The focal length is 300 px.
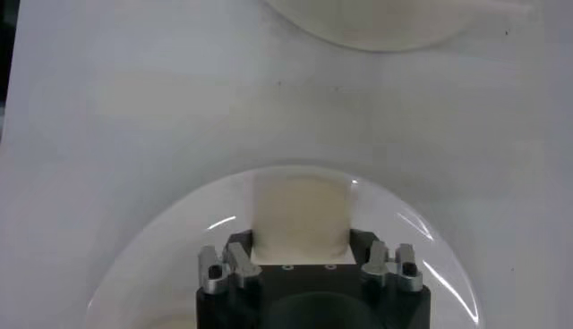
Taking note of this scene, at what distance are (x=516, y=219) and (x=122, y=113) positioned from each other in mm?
362

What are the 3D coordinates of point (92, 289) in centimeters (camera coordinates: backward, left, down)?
(-22.7, 15.2, 9.3)

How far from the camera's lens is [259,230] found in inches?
9.25

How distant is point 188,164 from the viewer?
244 mm

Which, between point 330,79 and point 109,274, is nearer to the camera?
point 109,274

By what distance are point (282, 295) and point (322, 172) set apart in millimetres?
116

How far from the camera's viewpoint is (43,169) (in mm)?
231

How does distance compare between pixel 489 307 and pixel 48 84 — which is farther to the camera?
pixel 489 307

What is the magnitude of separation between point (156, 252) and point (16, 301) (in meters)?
0.112

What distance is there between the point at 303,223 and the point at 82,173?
18.1cm

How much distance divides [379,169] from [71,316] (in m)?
0.274

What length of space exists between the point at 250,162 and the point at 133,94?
0.368 feet

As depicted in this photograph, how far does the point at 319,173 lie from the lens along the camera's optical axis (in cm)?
23.4

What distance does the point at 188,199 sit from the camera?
0.726ft

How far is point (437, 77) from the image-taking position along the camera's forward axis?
27.7cm

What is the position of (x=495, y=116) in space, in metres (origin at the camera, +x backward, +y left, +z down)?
(-0.279, -0.198, -0.051)

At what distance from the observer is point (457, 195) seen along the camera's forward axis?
10.51 inches

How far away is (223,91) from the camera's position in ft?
0.831

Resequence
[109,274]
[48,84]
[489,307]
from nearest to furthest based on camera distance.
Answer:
[109,274], [48,84], [489,307]

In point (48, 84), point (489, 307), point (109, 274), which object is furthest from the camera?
point (489, 307)

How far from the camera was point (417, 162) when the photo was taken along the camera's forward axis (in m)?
0.266

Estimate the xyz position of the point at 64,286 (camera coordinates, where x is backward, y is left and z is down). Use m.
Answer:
(-0.225, 0.172, 0.090)
